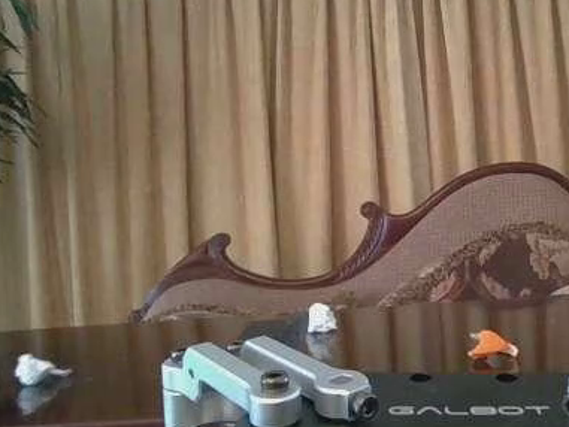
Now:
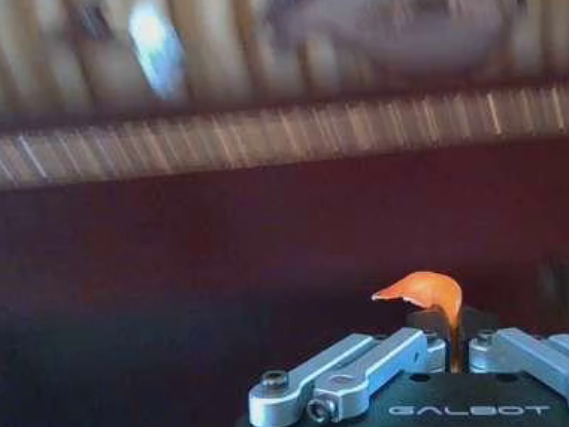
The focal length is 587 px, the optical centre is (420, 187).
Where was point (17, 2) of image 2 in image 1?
[151, 235]
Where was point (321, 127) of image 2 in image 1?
out of view
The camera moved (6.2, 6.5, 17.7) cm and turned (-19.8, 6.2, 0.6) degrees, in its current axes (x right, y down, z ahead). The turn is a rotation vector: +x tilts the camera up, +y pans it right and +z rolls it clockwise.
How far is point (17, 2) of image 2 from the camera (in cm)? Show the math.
Same point in image 1: (151, 235)
Lens distortion: too large to triangulate
Depth ≈ 225.1 cm
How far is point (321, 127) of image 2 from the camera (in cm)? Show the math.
Same point in image 1: out of view, so can't triangulate
Depth ≈ 39.4 cm
